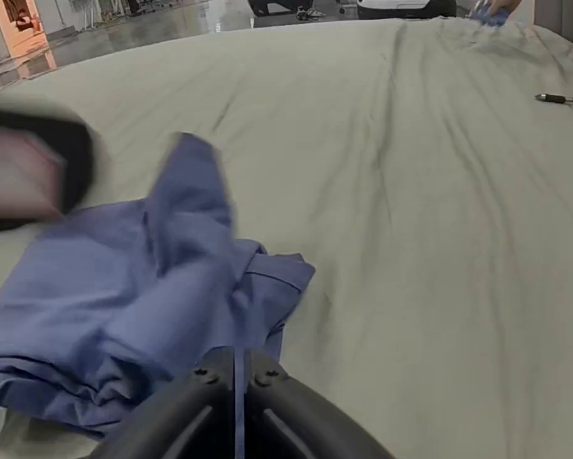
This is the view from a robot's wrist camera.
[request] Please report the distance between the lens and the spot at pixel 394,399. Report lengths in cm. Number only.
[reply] 18.3
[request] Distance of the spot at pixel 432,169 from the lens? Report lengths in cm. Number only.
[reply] 33.3
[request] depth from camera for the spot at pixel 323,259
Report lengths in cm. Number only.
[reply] 26.3
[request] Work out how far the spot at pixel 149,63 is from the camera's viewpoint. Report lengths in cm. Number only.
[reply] 75.9
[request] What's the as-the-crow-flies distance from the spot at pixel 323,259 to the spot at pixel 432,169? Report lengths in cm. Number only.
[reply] 15.8
